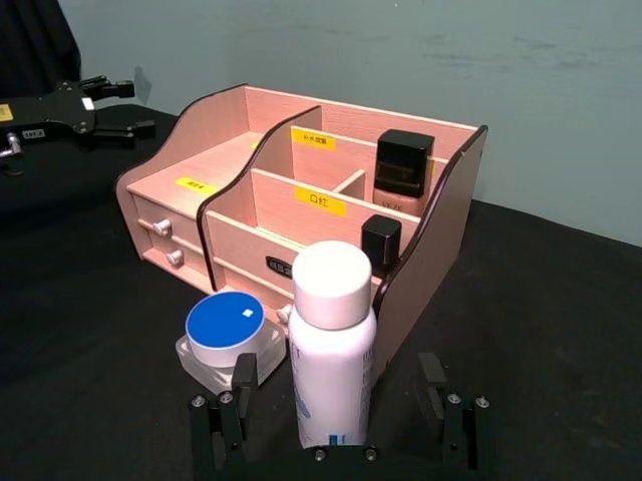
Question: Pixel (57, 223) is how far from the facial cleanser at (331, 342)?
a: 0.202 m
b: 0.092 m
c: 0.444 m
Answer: c: 0.444 m

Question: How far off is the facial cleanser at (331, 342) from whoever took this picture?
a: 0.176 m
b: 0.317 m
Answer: a: 0.176 m

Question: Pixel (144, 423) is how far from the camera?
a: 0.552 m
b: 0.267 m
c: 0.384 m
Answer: b: 0.267 m

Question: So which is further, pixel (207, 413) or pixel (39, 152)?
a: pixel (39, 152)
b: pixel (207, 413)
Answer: a: pixel (39, 152)

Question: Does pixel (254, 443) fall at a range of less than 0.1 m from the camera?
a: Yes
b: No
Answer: b: No

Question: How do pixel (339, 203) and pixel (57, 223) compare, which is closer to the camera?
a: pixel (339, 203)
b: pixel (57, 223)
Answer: a: pixel (339, 203)

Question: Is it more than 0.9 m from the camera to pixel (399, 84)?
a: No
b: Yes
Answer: a: No

